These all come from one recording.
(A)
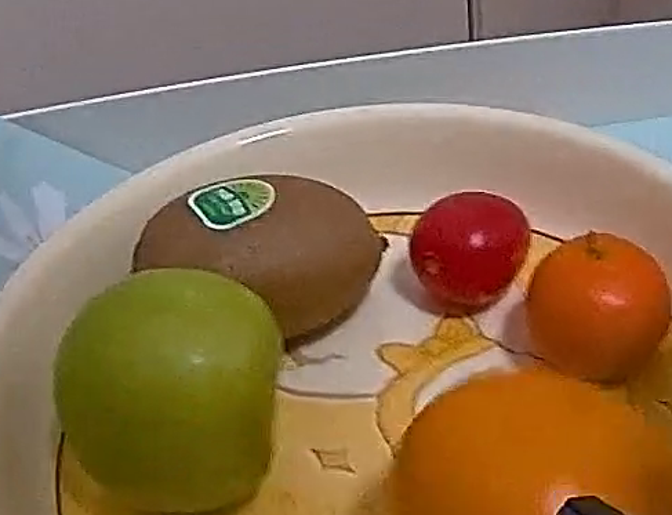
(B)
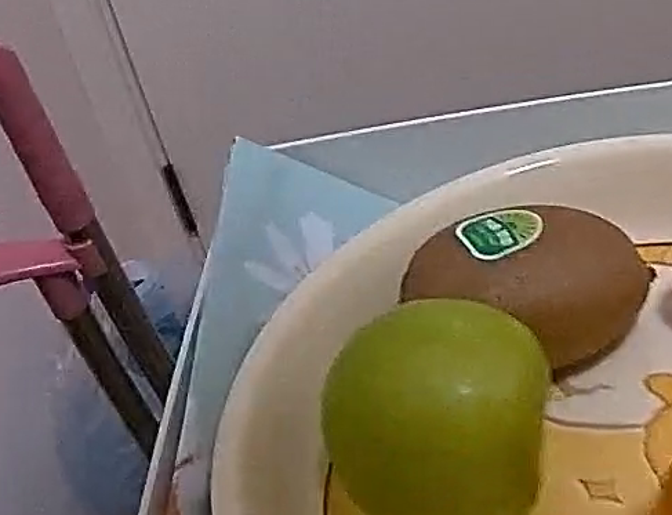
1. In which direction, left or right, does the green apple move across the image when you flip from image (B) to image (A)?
left
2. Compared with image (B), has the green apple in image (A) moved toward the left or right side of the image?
left
